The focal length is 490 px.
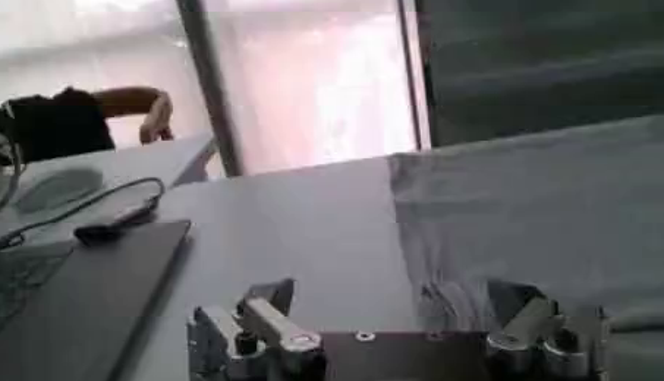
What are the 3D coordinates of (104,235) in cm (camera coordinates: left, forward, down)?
(20.7, 45.8, 4.1)

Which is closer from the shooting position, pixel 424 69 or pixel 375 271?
pixel 375 271

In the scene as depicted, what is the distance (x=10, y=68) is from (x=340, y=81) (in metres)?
1.175

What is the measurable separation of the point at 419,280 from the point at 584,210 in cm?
14.9

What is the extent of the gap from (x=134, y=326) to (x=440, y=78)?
887 millimetres

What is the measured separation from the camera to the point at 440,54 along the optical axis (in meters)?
1.249

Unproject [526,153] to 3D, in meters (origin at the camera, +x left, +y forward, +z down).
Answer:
(-0.200, 0.481, -0.038)

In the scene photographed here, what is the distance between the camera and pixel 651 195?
0.363m

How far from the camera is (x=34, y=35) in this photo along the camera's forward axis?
169.9cm

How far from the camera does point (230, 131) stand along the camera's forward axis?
5.737 feet

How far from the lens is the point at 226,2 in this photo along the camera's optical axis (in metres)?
1.561

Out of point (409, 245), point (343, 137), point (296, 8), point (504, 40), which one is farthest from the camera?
point (343, 137)

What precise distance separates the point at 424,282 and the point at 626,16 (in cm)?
129.7

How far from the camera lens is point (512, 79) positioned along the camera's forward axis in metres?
0.987

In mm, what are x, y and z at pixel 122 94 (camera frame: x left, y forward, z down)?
(667, 1574, -308)

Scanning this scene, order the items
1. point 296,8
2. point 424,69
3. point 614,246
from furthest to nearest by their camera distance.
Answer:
point 296,8
point 424,69
point 614,246

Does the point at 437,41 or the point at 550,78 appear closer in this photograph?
the point at 550,78

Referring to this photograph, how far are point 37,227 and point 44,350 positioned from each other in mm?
275

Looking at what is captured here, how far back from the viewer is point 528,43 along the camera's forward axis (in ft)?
3.907

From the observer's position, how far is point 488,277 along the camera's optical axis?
31.6cm

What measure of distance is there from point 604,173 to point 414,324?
9.56 inches

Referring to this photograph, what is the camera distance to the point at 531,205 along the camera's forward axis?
0.386m
